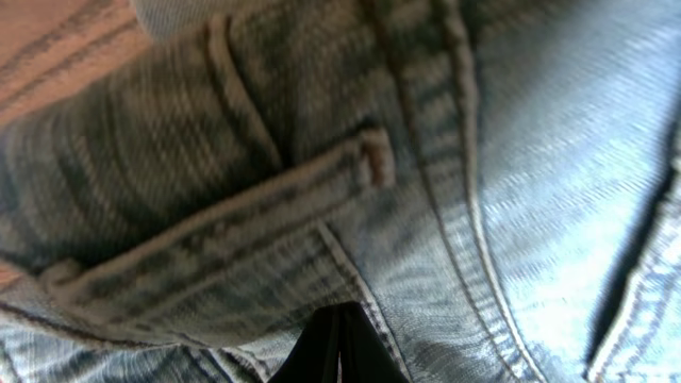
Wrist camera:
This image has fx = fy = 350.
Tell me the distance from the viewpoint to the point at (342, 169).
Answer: 9.6 centimeters
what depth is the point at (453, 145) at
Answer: 9.6 centimeters
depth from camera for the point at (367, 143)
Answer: 9.5 centimeters
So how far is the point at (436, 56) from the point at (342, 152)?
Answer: 3.5 centimeters
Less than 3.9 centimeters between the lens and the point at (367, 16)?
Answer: no
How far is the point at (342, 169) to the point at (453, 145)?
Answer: 3.2 centimeters
